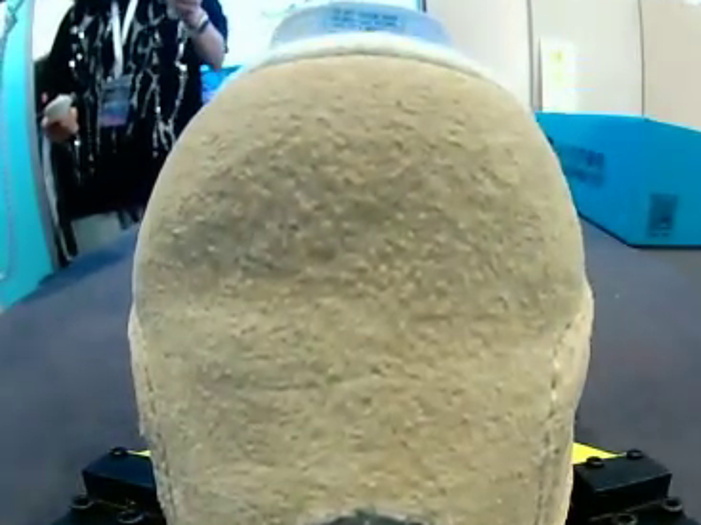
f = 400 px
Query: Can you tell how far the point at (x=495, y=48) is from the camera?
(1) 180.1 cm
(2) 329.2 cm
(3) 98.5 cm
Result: (1) 180.1 cm
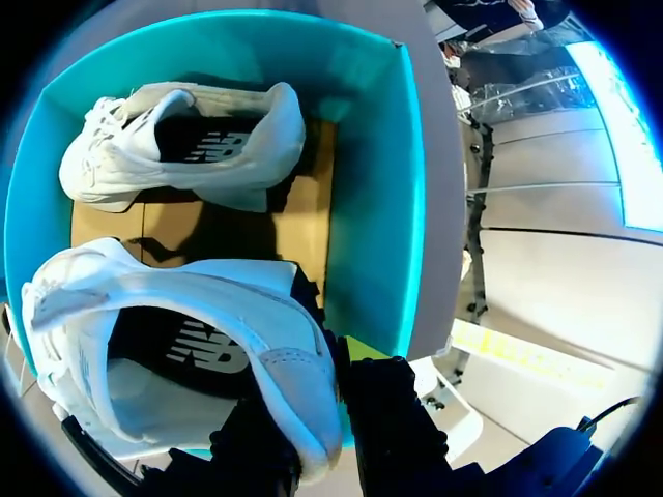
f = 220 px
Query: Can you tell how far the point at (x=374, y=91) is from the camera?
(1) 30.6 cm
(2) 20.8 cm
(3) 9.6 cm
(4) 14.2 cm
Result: (4) 14.2 cm
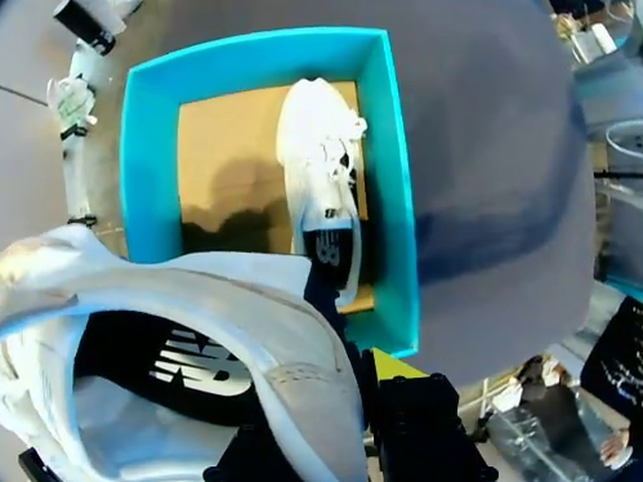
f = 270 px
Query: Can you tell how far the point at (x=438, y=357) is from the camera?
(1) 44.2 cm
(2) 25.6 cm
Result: (1) 44.2 cm
